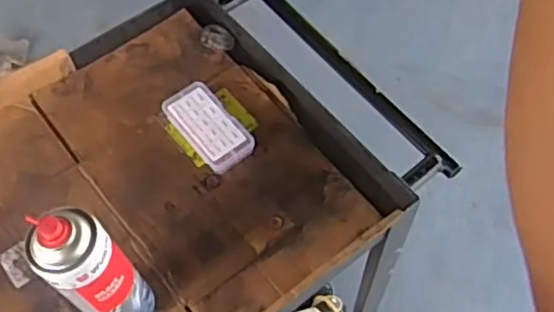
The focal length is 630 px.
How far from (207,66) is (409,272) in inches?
30.53

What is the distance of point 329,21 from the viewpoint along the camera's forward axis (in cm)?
180.5

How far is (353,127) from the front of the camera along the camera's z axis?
820 millimetres

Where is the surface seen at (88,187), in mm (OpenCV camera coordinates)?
(-234, 39, 791)

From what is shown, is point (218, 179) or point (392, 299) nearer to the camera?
point (218, 179)

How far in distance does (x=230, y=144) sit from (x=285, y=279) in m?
0.182

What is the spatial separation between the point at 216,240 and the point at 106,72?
0.301 meters

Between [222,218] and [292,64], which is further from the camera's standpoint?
[292,64]

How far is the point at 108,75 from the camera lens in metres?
0.880

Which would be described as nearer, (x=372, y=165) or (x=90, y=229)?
(x=90, y=229)

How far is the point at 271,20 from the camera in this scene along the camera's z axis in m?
0.914

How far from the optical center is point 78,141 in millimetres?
829

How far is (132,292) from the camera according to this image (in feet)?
2.122

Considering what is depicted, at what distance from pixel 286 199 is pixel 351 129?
13.2 cm

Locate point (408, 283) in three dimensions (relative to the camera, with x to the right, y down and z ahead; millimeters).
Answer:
(303, 293, 1424)

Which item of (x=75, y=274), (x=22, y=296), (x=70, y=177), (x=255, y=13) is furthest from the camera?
(x=255, y=13)

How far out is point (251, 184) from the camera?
2.580ft

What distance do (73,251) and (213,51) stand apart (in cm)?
42.5

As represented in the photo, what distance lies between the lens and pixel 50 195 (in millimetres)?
788

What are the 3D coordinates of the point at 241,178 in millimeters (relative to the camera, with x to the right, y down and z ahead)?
(-45, 29, 790)

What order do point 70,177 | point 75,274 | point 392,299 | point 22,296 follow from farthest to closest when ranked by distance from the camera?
1. point 392,299
2. point 70,177
3. point 22,296
4. point 75,274

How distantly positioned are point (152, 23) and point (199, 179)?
26.4 centimetres

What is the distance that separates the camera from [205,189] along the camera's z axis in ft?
2.577
